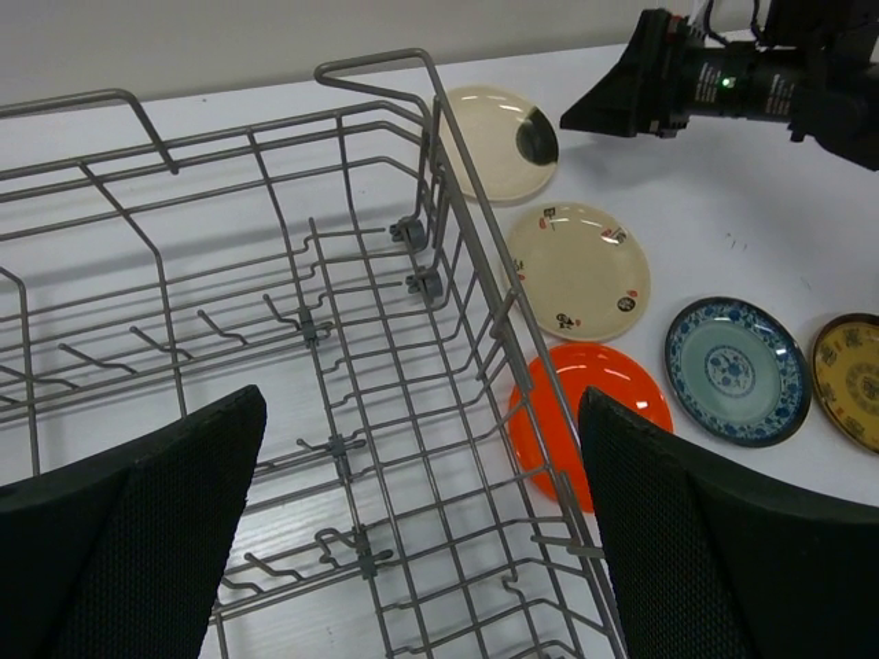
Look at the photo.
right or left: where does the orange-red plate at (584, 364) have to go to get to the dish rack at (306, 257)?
left
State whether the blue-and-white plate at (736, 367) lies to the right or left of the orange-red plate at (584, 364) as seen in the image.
right
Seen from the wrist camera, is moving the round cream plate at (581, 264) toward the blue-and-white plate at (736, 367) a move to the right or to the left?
right
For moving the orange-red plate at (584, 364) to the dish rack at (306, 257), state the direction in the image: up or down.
up
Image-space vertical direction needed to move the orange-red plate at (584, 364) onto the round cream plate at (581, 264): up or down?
up
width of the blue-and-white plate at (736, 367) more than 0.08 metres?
yep
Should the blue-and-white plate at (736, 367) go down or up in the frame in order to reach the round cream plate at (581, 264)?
up
